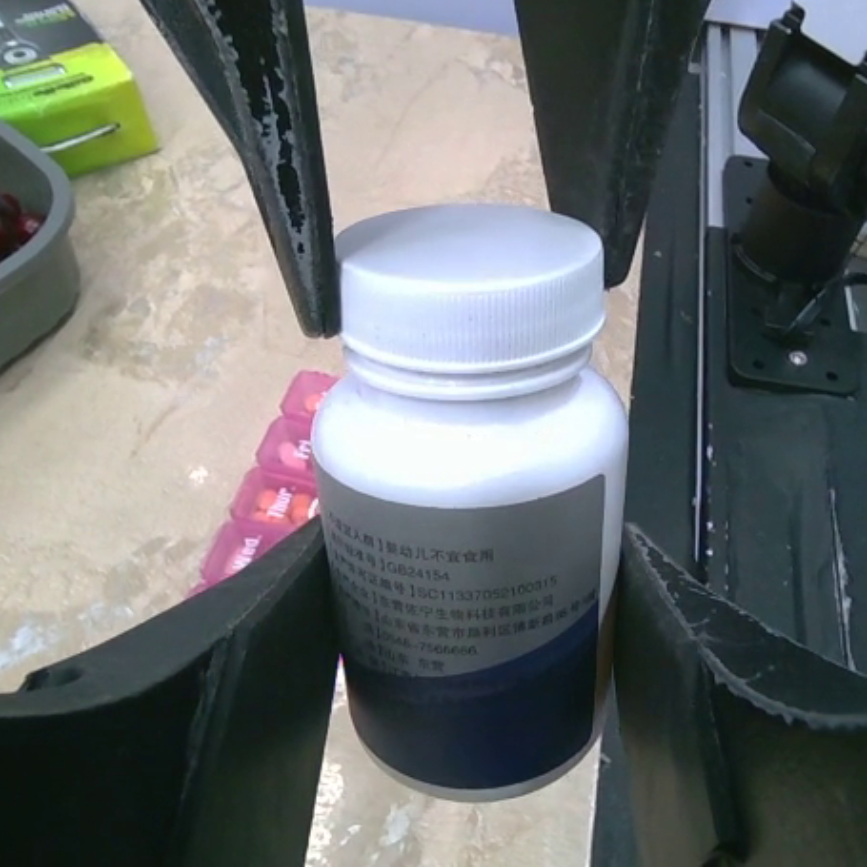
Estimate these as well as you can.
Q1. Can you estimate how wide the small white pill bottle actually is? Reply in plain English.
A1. It measures about 45 mm.

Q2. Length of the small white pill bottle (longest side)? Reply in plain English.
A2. It comes to about 98 mm.

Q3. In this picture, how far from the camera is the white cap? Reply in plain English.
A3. Roughly 91 mm.

